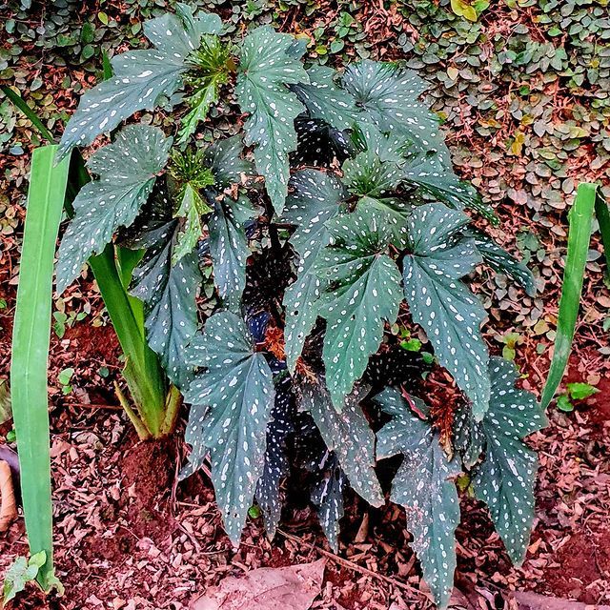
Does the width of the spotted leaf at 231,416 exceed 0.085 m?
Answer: No
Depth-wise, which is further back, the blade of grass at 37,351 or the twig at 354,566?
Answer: That's the twig.
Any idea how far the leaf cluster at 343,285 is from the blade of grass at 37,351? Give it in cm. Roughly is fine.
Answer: Straight line: 24 cm.
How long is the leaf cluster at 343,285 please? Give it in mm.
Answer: Looks like 525 mm.
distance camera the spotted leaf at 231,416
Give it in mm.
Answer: Roughly 778 mm from the viewpoint.
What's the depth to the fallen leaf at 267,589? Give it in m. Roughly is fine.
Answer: It's roughly 0.88 m from the lens.
